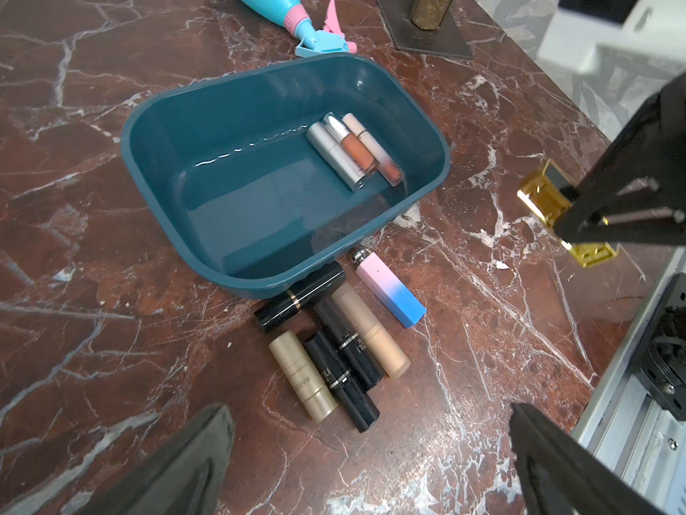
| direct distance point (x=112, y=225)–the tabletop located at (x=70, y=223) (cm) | 2.7 |
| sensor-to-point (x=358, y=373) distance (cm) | 22.5 |
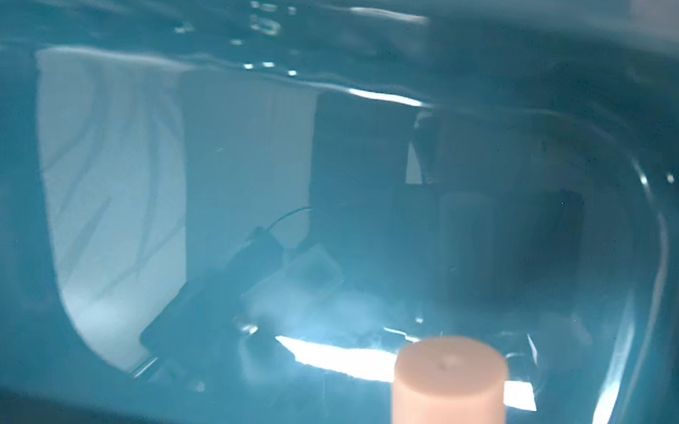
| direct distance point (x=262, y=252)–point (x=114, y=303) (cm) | 5.0 |
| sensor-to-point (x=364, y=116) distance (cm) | 11.8 |
